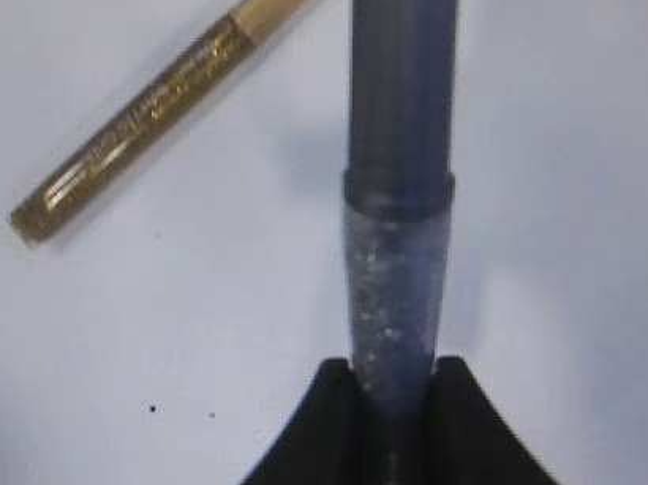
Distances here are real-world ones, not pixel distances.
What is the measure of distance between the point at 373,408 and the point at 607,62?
0.181 metres

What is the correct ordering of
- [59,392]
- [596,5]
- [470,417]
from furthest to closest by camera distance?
[59,392]
[596,5]
[470,417]

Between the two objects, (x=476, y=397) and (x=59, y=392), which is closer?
(x=476, y=397)

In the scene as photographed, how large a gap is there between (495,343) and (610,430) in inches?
1.83

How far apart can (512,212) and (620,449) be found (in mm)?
85

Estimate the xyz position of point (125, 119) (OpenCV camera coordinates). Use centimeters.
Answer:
(-6.3, -4.0, 25.5)

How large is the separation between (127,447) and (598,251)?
0.170m

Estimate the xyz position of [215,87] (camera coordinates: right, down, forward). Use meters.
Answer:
(-0.036, -0.052, 0.264)

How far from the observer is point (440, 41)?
8.8cm

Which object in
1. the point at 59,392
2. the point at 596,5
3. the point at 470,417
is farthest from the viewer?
the point at 59,392

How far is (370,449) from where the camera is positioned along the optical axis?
4.38 inches

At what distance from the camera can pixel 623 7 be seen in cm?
24.4

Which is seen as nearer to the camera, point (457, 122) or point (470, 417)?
point (470, 417)

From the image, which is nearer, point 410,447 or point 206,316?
point 410,447

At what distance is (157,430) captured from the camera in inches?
10.59

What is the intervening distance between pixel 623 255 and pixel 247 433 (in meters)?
0.138

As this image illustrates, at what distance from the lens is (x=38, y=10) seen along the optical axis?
0.891ft

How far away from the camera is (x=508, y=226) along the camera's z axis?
252mm

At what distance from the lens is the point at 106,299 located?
27.1cm

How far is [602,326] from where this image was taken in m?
0.248

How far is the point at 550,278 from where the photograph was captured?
9.85 inches

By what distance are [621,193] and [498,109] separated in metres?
0.049

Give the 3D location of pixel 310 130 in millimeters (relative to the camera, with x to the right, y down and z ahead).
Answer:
(-4, -38, 260)
